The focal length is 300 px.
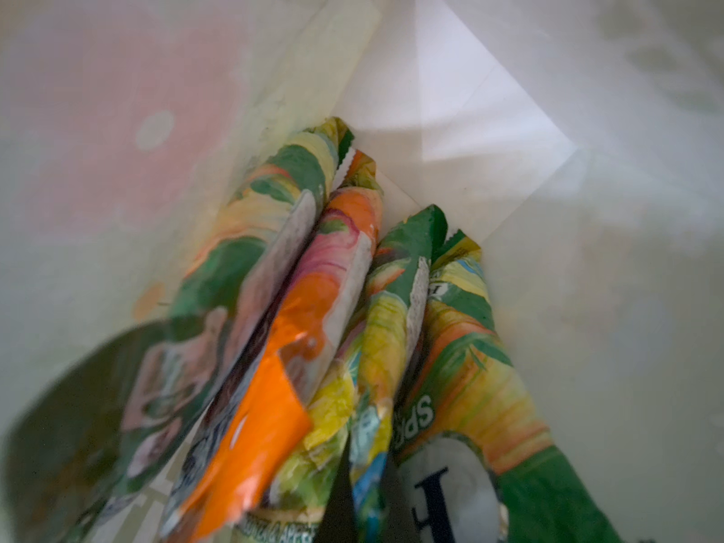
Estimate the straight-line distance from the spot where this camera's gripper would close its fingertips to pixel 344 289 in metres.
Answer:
0.045

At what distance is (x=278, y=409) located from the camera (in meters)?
0.073

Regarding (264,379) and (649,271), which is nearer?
(264,379)

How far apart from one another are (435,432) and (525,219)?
0.111 meters

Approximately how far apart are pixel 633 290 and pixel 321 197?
129 mm

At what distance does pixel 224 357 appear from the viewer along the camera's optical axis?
0.290ft

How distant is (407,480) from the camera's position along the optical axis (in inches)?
3.39

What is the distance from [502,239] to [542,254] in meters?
0.021

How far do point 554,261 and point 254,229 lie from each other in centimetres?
13.2

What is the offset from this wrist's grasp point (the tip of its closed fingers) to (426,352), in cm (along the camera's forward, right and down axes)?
(1.4, 2.3, -2.3)

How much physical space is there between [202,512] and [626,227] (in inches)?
6.61

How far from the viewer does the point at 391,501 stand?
2.57 inches

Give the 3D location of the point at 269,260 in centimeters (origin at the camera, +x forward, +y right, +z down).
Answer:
(10.0, -3.0, -0.3)

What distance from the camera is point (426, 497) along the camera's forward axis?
80 millimetres

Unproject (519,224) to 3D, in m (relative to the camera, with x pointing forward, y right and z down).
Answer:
(0.154, 0.080, -0.023)

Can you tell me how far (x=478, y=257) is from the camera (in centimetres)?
15.8

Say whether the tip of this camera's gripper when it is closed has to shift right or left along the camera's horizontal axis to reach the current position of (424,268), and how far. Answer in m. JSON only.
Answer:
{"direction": "right", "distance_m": 0.027}

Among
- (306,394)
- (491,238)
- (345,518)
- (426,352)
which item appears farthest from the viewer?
(491,238)

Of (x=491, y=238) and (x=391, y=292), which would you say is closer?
(x=391, y=292)

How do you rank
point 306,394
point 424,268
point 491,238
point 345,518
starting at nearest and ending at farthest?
point 345,518 < point 306,394 < point 424,268 < point 491,238

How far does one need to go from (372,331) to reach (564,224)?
10.6 cm

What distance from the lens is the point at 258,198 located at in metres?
0.105

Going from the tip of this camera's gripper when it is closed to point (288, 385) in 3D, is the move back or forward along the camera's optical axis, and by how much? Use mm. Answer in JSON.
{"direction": "back", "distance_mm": 19}

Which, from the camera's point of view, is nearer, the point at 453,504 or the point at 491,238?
the point at 453,504

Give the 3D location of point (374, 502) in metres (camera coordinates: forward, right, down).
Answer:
(0.065, 0.003, 0.046)

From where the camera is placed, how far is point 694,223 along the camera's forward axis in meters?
0.108

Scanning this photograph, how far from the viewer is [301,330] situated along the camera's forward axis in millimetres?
89
